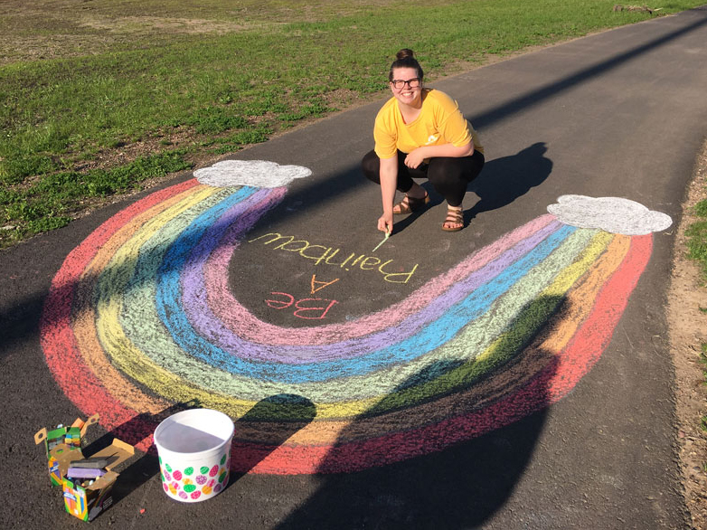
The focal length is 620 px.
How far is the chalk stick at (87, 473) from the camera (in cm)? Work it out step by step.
Opposite edges: (67, 471), (104, 473)
True span ≈ 14.6 cm
Apparent span = sqrt((104 - 67)^2 + (473 - 471)^2) = 37 px
Depth = focal length * true span / apparent span = 620 * 14.6 / 37 = 244.6 cm
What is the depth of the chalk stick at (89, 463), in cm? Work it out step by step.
Opposite edges: (70, 463), (108, 463)
True span ≈ 15.1 cm
Apparent span = 108 - 70 = 38 px
Depth = focal length * true span / apparent span = 620 * 15.1 / 38 = 246.4 cm
